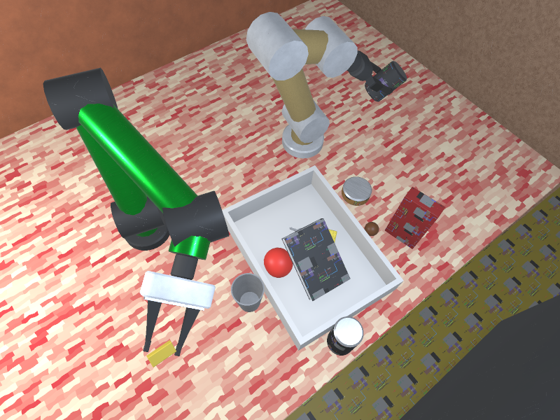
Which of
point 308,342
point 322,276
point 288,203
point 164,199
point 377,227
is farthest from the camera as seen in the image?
point 288,203

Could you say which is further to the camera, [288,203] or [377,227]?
[288,203]

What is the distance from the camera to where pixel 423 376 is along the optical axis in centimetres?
175.8

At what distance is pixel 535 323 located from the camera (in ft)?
4.629

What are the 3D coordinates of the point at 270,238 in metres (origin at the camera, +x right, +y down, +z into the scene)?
(-0.026, 0.079, 1.075)

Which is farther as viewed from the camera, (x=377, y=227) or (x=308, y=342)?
(x=377, y=227)

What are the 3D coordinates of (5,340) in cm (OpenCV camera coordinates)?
(-66.1, 31.5, 92.9)

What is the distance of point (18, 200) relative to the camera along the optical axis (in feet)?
3.664

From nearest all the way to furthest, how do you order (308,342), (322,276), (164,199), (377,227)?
(164,199) → (308,342) → (322,276) → (377,227)

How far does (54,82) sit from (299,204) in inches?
26.23

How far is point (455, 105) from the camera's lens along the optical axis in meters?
1.343

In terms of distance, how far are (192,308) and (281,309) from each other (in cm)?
24.0

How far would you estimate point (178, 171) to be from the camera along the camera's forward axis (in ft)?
3.873

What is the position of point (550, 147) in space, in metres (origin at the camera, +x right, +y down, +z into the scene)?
(0.846, -0.196, 1.206)

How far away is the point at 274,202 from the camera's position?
113.1 centimetres

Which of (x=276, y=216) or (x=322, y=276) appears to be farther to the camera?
(x=276, y=216)

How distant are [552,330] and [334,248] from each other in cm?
78.9

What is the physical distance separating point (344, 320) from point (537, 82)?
91.8cm

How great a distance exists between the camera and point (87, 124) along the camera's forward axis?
747mm

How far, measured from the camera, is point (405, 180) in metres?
1.184

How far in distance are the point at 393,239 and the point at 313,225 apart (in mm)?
261

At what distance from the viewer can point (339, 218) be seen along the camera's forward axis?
1092 mm

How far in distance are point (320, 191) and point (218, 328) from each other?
0.473 meters
